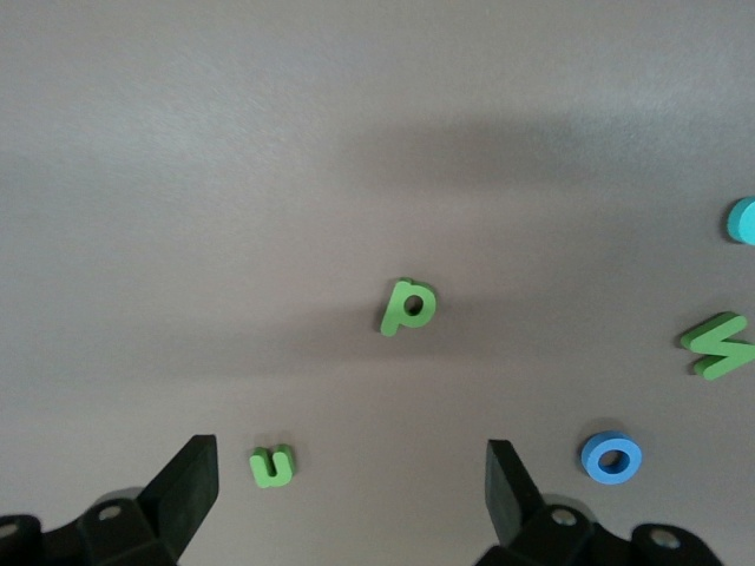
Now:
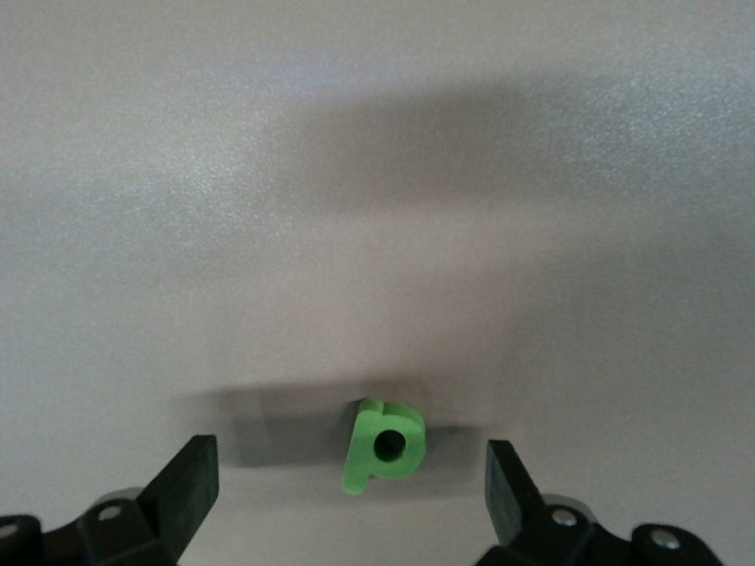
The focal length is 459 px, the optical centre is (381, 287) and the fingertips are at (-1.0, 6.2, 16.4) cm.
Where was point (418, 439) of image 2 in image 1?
[431, 301]
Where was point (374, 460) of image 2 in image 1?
[403, 314]
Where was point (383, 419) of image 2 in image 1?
[411, 287]
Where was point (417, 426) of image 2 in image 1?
[431, 293]
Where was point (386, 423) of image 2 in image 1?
[412, 290]
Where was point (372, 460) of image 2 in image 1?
[401, 314]
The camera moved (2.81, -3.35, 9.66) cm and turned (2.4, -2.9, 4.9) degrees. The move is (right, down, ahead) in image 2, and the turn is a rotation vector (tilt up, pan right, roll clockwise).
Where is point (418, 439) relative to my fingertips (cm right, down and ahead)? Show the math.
Match in image 1: (431, 301)
Lens distortion: small
Without the rotation = (431, 301) rotated by (-2.4, 2.9, -4.9) degrees = (457, 315)
Disparity in y = 315 - 439 = -124 px
Pixels from centre = 315 - 287 = 28 px
Depth = (focal length · move down - pixels from centre · move ahead) / disparity = (459 · (-3.35) - 28 · 9.66) / (-124) = (-1537.65 - 270.48) / (-124) = -1808.13 / (-124) = 14.6 cm
Right of the camera = (x - centre x) · depth / focal length = (418 - 381) · 14.6 / 459 = 1.2 cm
Down from the camera = (y - centre y) · depth / focal length = (439 - 287) · 14.6 / 459 = 4.8 cm
Offset = (right, down, depth) - fingertips = (1.2, 4.8, 14.6) - (-1.0, 6.2, 16.4) = (2.2, -1.4, -1.8) cm
Between the fingers? maybe
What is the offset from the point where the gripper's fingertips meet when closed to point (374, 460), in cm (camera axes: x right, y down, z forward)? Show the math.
Match in image 1: (403, 314)
Lens distortion: small
Without the rotation = (403, 314) rotated by (-2.4, 2.9, -4.9) degrees = (430, 330)
Disparity in y = 330 - 460 = -130 px
Pixels from centre = 330 - 287 = 43 px
Depth = (focal length · move down - pixels from centre · move ahead) / disparity = (459 · (-3.35) - 43 · 9.66) / (-130) = (-1537.65 - 415.38) / (-130) = -1953.03 / (-130) = 15.0 cm
Right of the camera = (x - centre x) · depth / focal length = (374 - 381) · 15.0 / 459 = -0.2 cm
Down from the camera = (y - centre y) · depth / focal length = (460 - 287) · 15.0 / 459 = 5.7 cm
Offset = (right, down, depth) - fingertips = (-0.2, 5.7, 15.0) - (-1.0, 6.2, 16.4) = (0.8, -0.5, -1.4) cm
Between the fingers? yes
